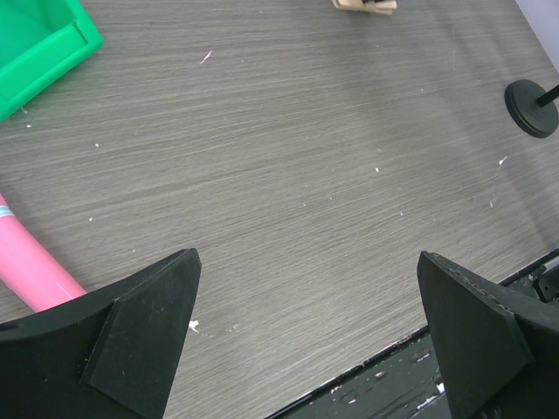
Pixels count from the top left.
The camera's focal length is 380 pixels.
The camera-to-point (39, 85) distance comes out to 0.340 meters.
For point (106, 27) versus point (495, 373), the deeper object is point (106, 27).
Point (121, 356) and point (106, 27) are 0.414 meters apart.
